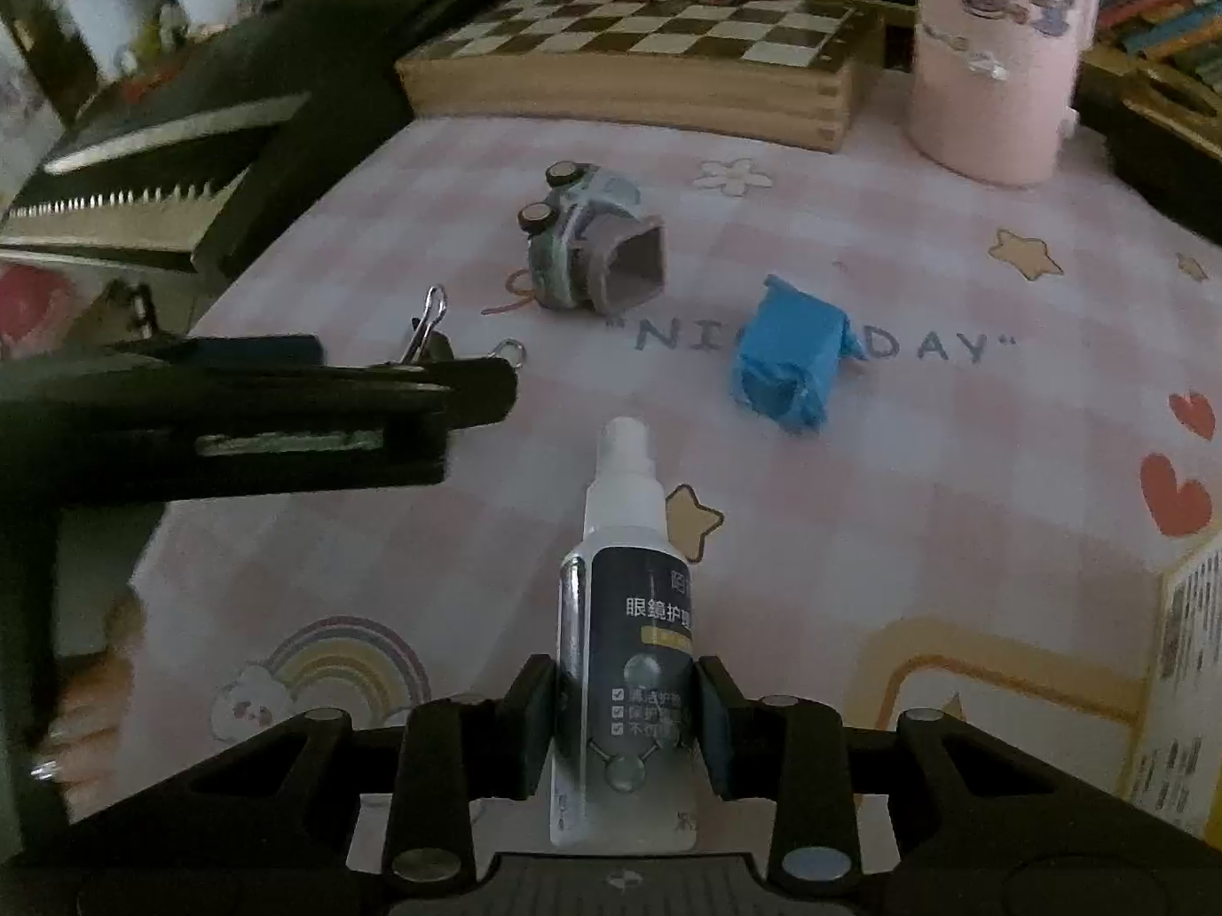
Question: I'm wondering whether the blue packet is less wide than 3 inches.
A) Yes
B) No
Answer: A)

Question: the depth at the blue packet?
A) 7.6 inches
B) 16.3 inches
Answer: A)

